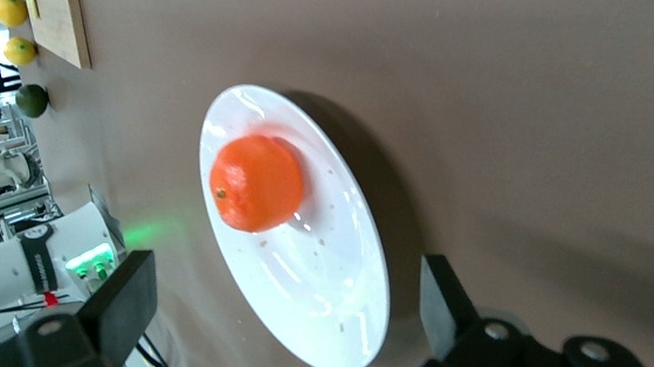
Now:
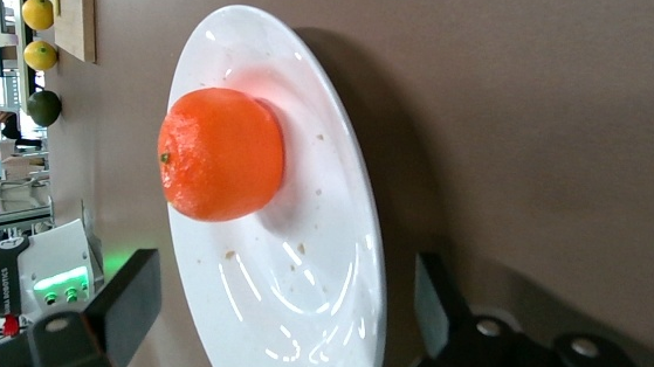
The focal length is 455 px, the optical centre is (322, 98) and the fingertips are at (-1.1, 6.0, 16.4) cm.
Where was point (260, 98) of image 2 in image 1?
[278, 138]
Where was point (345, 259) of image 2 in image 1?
[356, 251]
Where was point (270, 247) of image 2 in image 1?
[296, 239]
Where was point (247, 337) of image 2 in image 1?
[287, 300]
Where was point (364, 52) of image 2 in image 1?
[355, 118]
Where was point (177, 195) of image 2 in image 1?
[233, 218]
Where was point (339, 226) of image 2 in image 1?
[350, 229]
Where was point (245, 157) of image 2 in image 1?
[278, 188]
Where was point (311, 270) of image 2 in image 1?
[330, 256]
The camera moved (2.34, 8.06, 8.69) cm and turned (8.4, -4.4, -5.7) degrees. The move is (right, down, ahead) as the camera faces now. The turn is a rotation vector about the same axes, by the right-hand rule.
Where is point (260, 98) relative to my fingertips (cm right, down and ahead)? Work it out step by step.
In image 1: (278, 138)
Lens distortion: small
Without the rotation = (278, 138) rotated by (-8.4, 4.4, 5.7) degrees = (305, 203)
Parallax in y = 203 - 98 = 105 px
Pixels from centre = 203 - 98 = 105 px
Depth = (focal length · move down - pixels from centre · move ahead) / parallax = (455 · 8.06 - 105 · 8.69) / 105 = (3667.3 - 912.45) / 105 = 2754.85 / 105 = 26.2 cm
Right of the camera = (x - centre x) · depth / focal length = (260 - 322) · 26.2 / 455 = -3.6 cm
Down from the camera = (y - centre y) · depth / focal length = (98 - 98) · 26.2 / 455 = 0.0 cm
From the fingertips = (right, down, depth) - fingertips = (-3.6, 0.0, 26.2) - (-1.1, 6.0, 16.4) = (-2.5, -6.0, 9.8) cm
Between the fingers? no
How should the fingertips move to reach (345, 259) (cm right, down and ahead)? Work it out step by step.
In image 1: (356, 251)
Lens distortion: small
Without the rotation = (356, 251) rotated by (-8.4, 4.4, 5.7) degrees = (375, 336)
Parallax in y = 336 - 259 = 77 px
Pixels from centre = 336 - 98 = 238 px
Depth = (focal length · move down - pixels from centre · move ahead) / parallax = (455 · 8.06 - 238 · 8.69) / 77 = (3667.3 - 2068.22) / 77 = 1599.08 / 77 = 20.8 cm
Right of the camera = (x - centre x) · depth / focal length = (345 - 322) · 20.8 / 455 = 1.1 cm
Down from the camera = (y - centre y) · depth / focal length = (259 - 98) · 20.8 / 455 = 7.4 cm
From the fingertips = (right, down, depth) - fingertips = (1.1, 7.4, 20.8) - (-1.1, 6.0, 16.4) = (2.2, 1.4, 4.4) cm
Between the fingers? no
